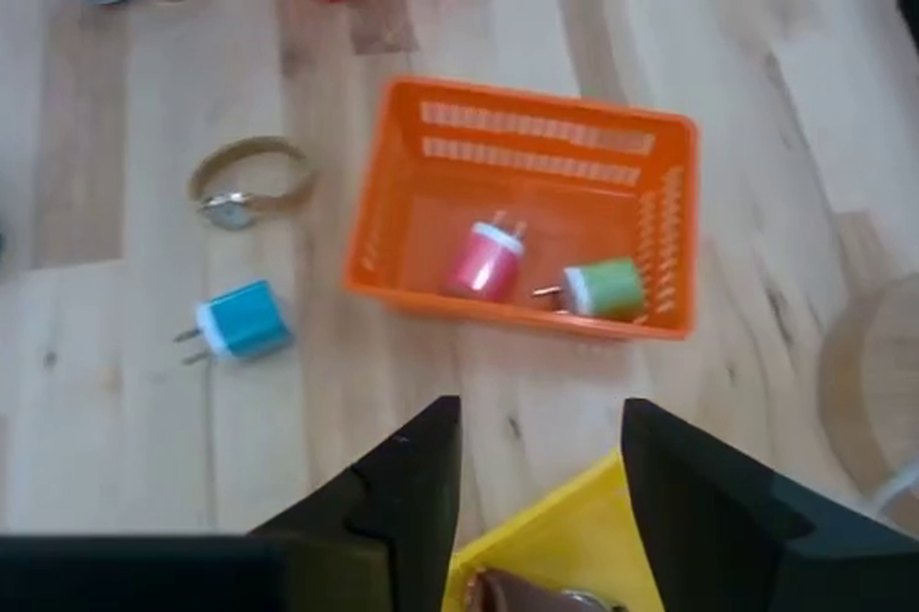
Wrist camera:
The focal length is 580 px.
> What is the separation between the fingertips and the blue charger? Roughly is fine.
202 mm
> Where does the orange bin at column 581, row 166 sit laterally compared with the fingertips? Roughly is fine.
right 39 mm
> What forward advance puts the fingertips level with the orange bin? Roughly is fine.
226 mm
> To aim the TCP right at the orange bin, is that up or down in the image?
up
